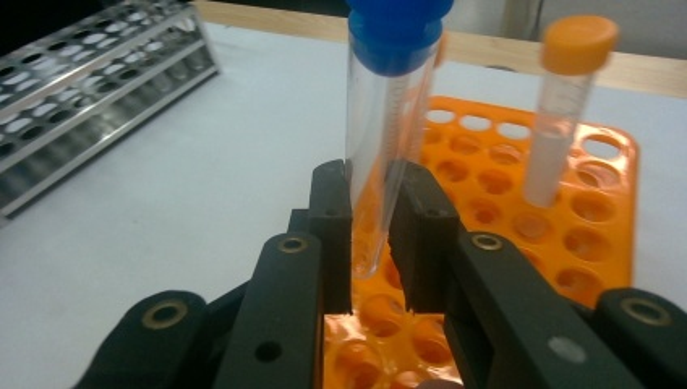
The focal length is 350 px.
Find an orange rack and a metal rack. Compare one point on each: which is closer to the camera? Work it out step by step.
Orange rack: pixel (608, 226), depth ≈ 15.7 cm
Metal rack: pixel (88, 89), depth ≈ 30.6 cm
Compare the depths: 15.7 < 30.6
Answer: orange rack
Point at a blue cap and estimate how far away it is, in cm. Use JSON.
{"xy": [399, 36], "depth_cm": 5.1}
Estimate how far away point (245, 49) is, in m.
0.422
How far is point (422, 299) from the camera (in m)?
0.084
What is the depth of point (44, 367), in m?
0.200
